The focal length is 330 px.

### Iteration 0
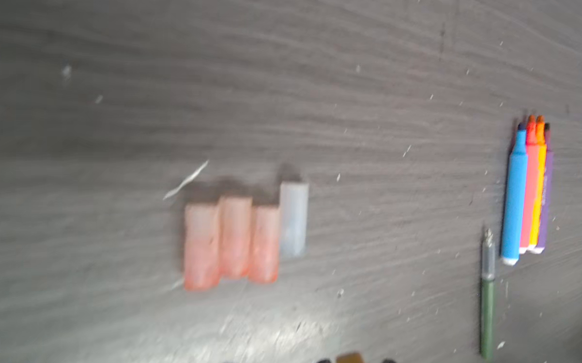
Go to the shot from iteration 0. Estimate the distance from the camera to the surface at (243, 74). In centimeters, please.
17.1
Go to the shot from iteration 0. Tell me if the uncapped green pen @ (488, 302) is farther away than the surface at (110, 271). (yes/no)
yes

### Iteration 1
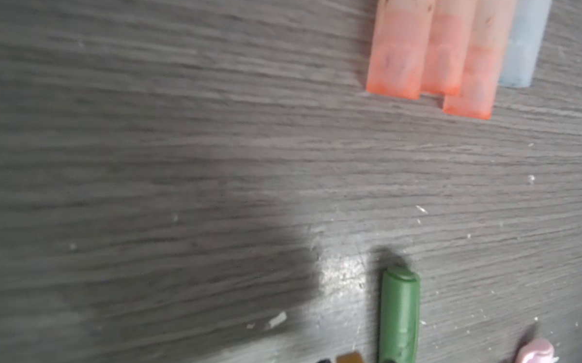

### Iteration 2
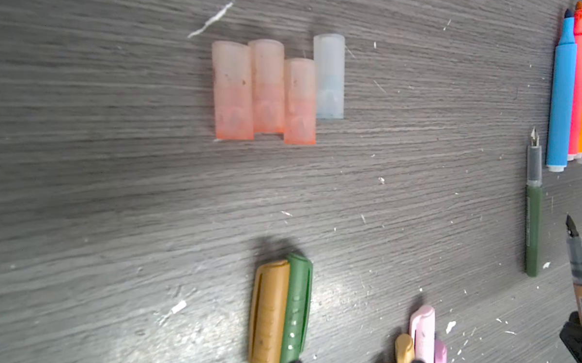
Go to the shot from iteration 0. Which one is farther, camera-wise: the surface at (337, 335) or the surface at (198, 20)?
surface at (337, 335)

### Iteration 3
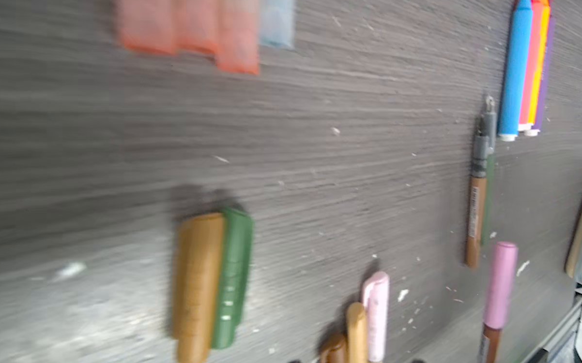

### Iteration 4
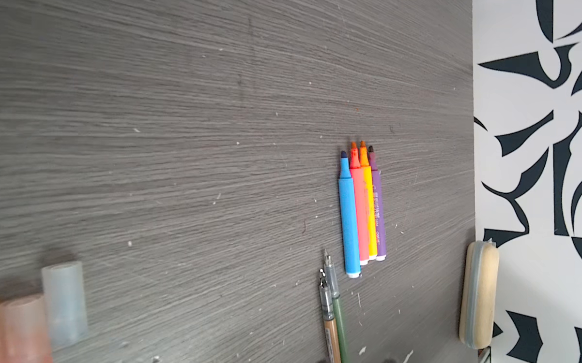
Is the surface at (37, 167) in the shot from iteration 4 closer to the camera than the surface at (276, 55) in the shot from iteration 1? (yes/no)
no
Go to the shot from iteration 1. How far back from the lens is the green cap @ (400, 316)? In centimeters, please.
10.6
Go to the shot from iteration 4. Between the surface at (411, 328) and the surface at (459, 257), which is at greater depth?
surface at (459, 257)
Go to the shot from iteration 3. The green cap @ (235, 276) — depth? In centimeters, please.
14.4
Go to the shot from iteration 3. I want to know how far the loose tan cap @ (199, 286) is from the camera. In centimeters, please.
13.3
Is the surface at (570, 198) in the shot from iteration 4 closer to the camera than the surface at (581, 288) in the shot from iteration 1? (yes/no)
no
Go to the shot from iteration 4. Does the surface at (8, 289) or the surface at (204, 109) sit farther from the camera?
surface at (204, 109)
